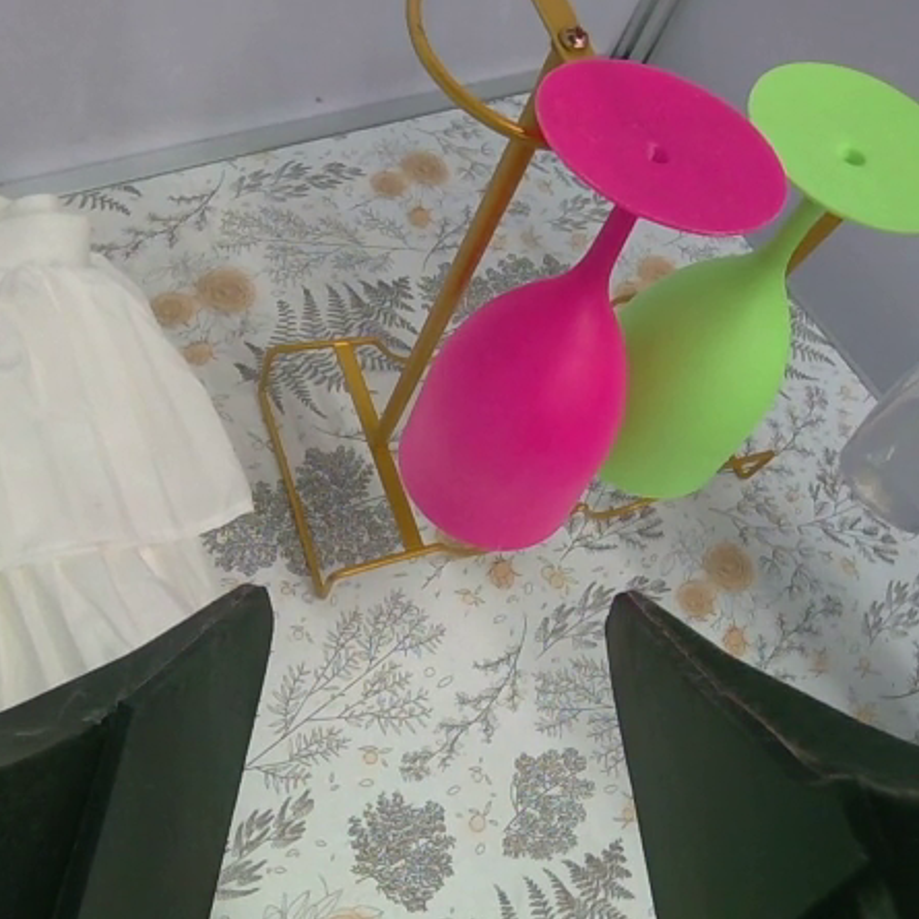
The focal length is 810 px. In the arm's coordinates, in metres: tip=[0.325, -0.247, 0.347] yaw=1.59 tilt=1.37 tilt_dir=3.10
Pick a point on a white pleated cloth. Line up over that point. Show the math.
White pleated cloth: at (11, 463)
Going straight down, the gripper lands at: (265, 814)
Gap right in the image: about -0.155 m
Gap up in the image: about 0.163 m
Image right, in the arm's axes = (cos(yaw), sin(yaw)) = (cos(1.59), sin(1.59)) = (-0.019, 1.000)
Image up, in the arm's axes = (-sin(yaw), cos(yaw)) = (-1.000, -0.019)
Move = gap right * image right + gap up * image up = -0.155 * (-0.019, 1.000) + 0.163 * (-1.000, -0.019) = (-0.160, -0.158) m
New position = tip + move = (0.325, -0.247) + (-0.160, -0.158) = (0.165, -0.405) m
Distance to move = sqrt((-0.160)^2 + (-0.158)^2) = 0.225 m
Lined up before moving (within 0.02 m)? 0.225 >= 0.02, so no
